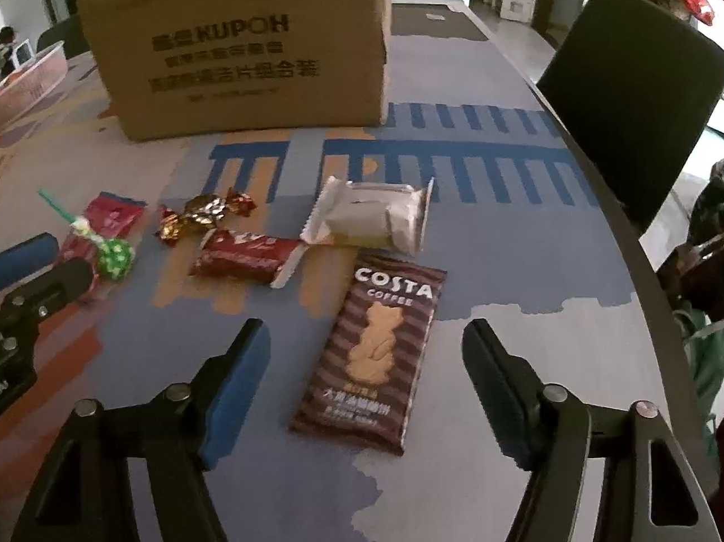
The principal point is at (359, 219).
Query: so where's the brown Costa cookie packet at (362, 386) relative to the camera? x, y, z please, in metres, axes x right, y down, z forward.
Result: [-0.001, 0.064, 0.131]
